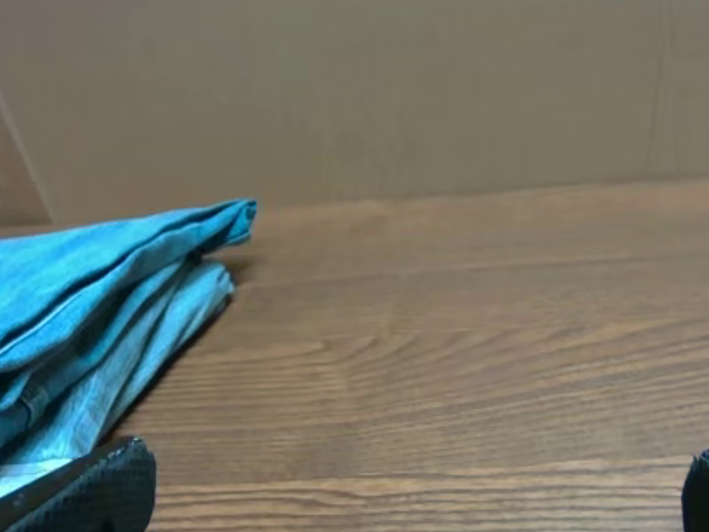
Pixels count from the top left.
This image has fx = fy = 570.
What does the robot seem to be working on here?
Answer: Probably handling or folding clothing
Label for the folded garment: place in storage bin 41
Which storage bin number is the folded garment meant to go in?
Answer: The folded garment should go in storage bin 41.
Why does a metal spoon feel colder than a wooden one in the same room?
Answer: Metal conducts heat away from your hand faster than wood does.
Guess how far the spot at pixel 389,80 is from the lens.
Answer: 56.1 cm
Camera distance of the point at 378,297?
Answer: 45.2 cm
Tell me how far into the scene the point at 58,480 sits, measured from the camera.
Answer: 7.9 cm
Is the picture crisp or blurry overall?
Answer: Blurry
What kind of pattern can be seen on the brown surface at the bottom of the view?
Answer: It has a wood grain pattern with wavy, streaky lines.
